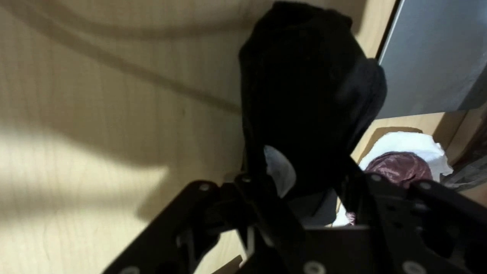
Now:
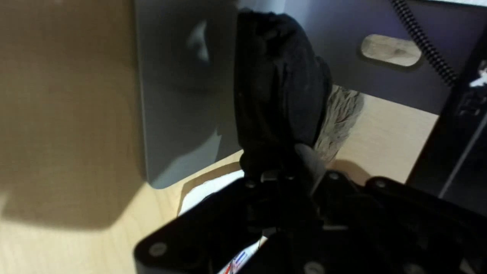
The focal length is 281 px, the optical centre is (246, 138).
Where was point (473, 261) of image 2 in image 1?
on the gripper
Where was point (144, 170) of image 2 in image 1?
hidden
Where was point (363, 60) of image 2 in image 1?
out of view
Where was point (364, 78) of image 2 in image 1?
out of view
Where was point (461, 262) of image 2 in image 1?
on the gripper
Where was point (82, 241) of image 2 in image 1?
hidden
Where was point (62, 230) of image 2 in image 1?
hidden
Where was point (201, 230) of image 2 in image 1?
on the gripper
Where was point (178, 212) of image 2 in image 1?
[360, 160]
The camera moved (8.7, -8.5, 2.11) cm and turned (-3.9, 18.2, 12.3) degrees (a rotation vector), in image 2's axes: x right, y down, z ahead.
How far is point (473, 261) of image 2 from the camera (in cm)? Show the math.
Match in image 1: it moves with the camera, so can't triangulate
Depth ≈ 9.0 cm
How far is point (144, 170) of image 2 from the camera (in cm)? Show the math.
Match in image 1: hidden, so can't triangulate
Depth ≈ 22.1 cm
